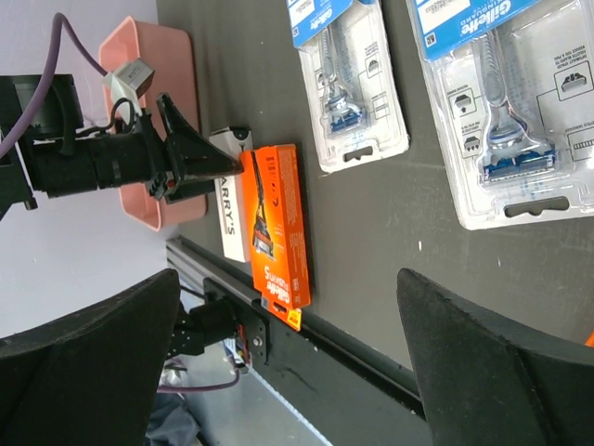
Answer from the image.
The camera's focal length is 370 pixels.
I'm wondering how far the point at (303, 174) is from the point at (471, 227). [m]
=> 0.19 meters
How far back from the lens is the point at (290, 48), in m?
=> 0.37 meters
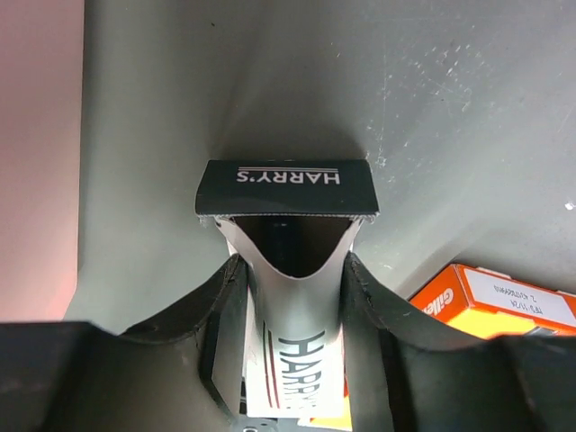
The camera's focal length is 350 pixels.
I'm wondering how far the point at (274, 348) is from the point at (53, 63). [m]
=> 0.11 meters
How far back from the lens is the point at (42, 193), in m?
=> 0.10 meters
